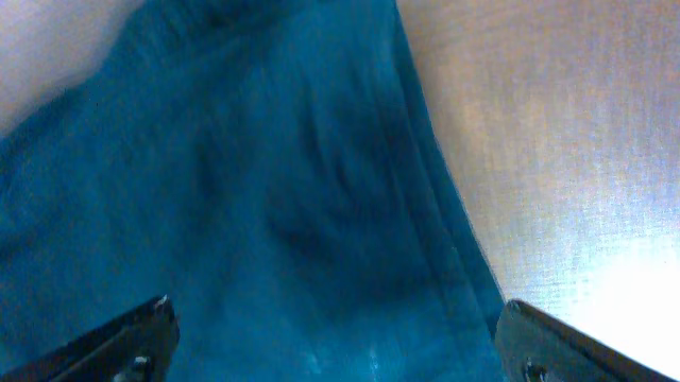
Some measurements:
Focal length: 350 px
Estimate, in the real 3D scene, the distance from point (470, 19) to point (634, 106). In cm, please. Return JSON.
Answer:
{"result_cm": 7.3}
What distance separates point (470, 19) from the camera (cm)? Return JSON.
Answer:
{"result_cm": 14.9}
Determine whether point (230, 344) is positioned at a distance of less than 10 cm from the camera. Return JSON.
Answer:
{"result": false}
how far away is point (608, 46) from the camera in this shot
In cm, please. Return JSON.
Answer:
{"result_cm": 13.3}
Now find how far point (230, 344) is from point (663, 132). In cm, please. Return JSON.
Answer:
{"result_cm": 22.8}
